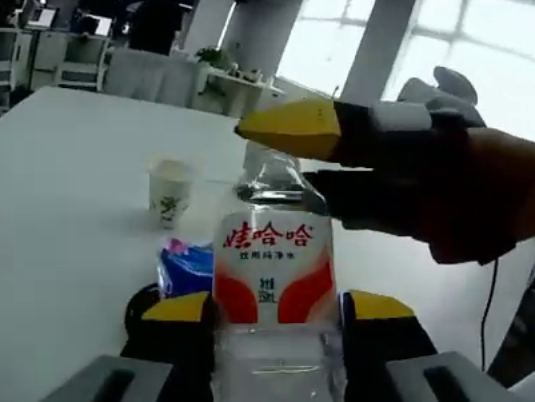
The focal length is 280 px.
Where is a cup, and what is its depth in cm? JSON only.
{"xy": [170, 190], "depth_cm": 34.5}
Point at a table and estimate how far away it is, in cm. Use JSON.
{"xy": [43, 201], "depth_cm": 29.8}
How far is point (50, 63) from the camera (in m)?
3.082
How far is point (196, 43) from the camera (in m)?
5.342
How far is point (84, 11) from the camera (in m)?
2.229
